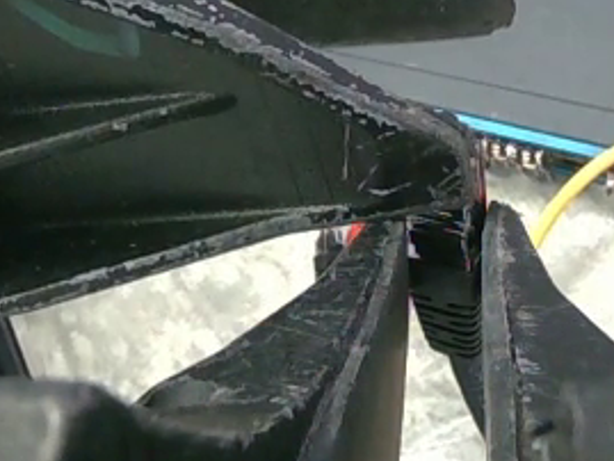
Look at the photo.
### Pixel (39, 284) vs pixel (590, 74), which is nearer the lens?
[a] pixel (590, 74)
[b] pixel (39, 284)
[b] pixel (39, 284)

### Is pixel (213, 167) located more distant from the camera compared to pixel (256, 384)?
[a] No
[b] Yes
[b] Yes

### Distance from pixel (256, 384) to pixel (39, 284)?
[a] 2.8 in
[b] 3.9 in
[a] 2.8 in

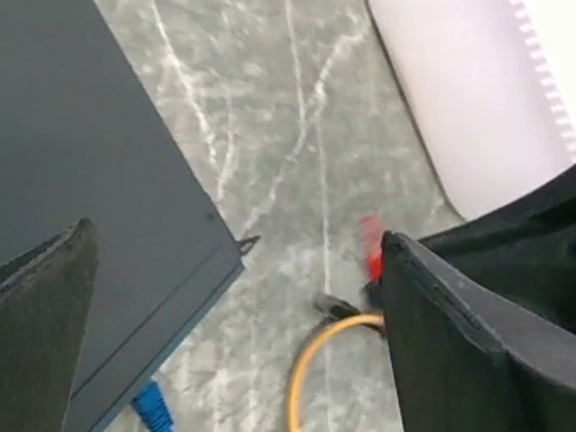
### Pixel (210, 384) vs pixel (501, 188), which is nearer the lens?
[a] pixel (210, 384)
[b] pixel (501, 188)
[a] pixel (210, 384)

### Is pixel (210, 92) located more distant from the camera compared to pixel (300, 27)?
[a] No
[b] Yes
[a] No

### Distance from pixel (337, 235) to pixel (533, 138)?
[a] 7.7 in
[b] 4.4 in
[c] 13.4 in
[a] 7.7 in

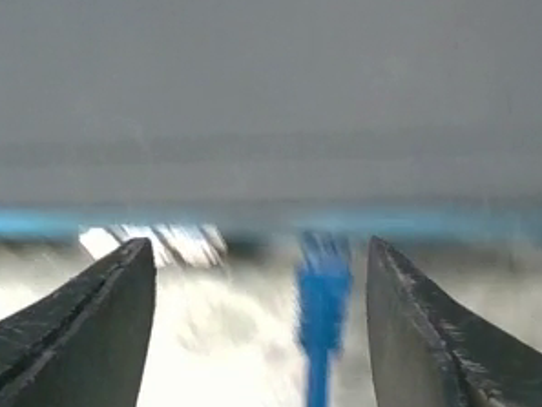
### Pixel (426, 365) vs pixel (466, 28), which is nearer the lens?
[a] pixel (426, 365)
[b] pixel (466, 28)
[a] pixel (426, 365)

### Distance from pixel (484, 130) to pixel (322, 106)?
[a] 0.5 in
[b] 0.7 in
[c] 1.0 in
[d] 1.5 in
[d] 1.5 in

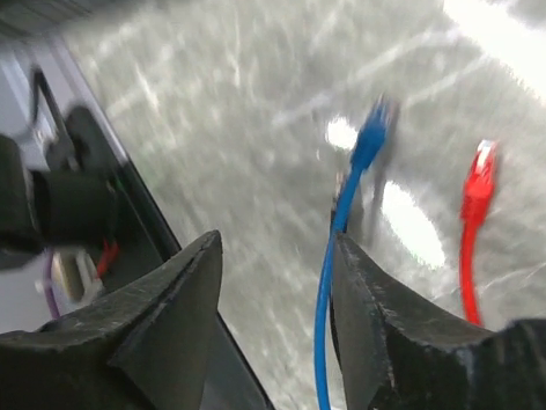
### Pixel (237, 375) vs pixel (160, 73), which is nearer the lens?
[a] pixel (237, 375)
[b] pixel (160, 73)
[a] pixel (237, 375)

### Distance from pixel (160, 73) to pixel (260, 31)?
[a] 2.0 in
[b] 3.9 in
[b] 3.9 in

